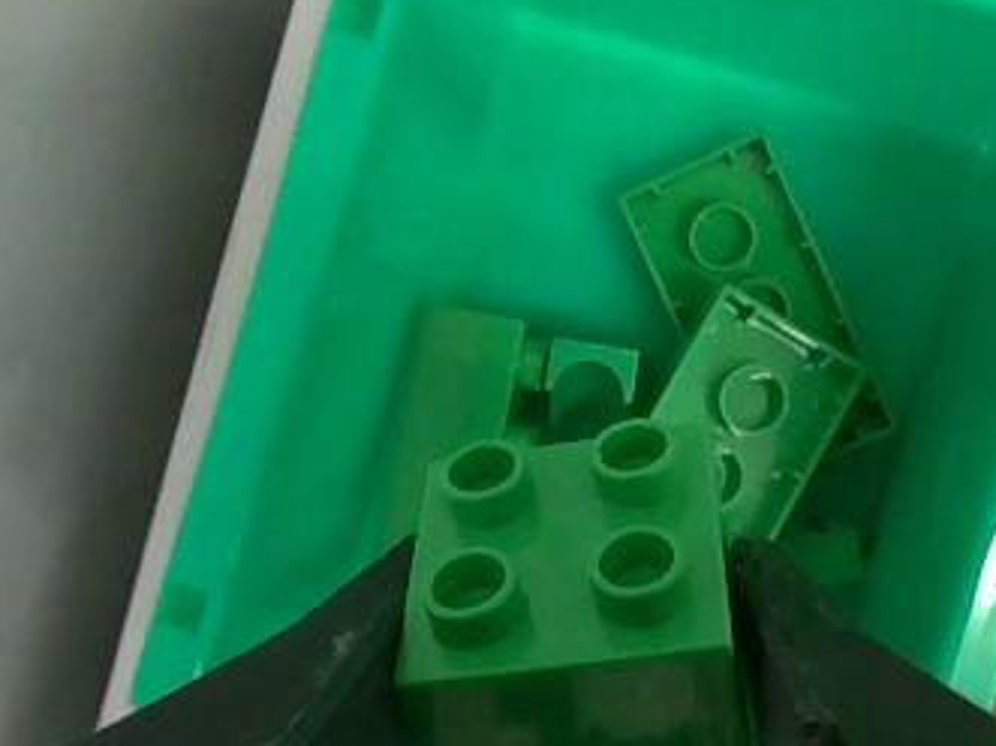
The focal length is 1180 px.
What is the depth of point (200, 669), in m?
0.168
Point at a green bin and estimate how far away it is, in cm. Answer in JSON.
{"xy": [582, 1], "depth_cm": 21.4}
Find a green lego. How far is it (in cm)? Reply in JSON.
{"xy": [570, 624], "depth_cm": 11.8}
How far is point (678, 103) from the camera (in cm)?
23.1
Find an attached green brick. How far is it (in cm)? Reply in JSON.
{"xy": [756, 377], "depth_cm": 21.4}
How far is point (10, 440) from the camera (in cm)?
28.1
